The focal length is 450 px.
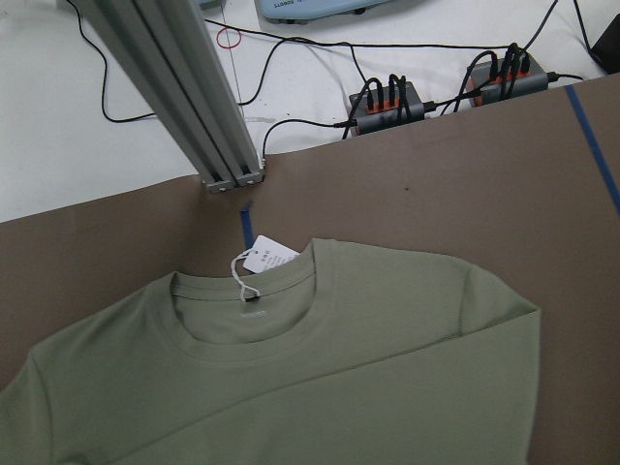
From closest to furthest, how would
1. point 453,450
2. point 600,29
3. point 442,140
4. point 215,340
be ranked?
point 453,450 → point 215,340 → point 442,140 → point 600,29

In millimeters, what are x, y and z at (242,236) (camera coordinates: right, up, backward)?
(-77, -6, -502)

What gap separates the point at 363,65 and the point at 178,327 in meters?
0.461

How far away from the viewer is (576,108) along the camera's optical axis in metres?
0.515

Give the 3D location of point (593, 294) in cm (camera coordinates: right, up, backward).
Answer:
(28.7, -6.5, -45.4)

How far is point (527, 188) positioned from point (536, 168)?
27mm

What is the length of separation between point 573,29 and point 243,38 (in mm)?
501

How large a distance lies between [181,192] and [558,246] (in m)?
0.419

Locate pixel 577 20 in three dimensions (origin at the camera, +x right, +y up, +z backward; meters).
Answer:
(0.400, 0.316, -0.669)

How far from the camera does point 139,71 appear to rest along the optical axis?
318 millimetres

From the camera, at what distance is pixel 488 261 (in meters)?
0.473

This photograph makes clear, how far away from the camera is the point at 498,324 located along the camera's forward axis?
443mm

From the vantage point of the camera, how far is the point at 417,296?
46.6cm

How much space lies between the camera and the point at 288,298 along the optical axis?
0.476m

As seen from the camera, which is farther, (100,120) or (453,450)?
(100,120)

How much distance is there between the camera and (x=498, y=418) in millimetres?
419

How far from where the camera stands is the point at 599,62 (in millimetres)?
648

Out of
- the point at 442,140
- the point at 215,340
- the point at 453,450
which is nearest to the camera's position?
the point at 453,450

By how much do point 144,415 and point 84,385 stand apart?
0.243 ft

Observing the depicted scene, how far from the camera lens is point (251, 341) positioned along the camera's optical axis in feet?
1.530

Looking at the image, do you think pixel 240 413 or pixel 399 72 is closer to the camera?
pixel 240 413

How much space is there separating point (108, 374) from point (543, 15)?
769 mm

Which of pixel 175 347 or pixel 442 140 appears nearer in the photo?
pixel 175 347
